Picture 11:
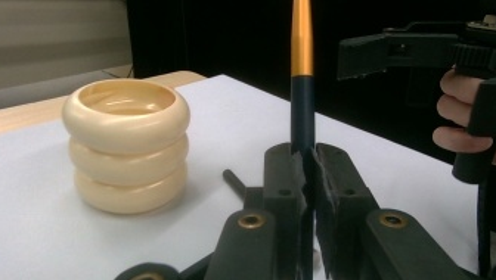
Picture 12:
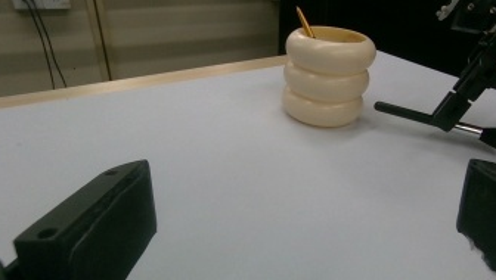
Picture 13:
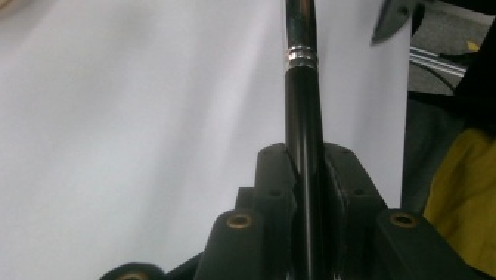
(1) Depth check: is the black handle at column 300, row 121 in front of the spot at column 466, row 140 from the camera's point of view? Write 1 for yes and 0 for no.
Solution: 1
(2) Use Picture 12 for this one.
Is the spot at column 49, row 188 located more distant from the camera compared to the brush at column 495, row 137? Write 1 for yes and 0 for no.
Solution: 0
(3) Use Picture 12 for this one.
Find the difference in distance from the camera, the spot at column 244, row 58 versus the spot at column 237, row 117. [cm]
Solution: 145.3cm
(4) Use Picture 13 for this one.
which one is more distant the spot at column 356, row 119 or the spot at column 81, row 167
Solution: the spot at column 356, row 119
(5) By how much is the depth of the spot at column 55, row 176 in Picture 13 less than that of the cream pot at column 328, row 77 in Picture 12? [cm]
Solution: 17.0cm
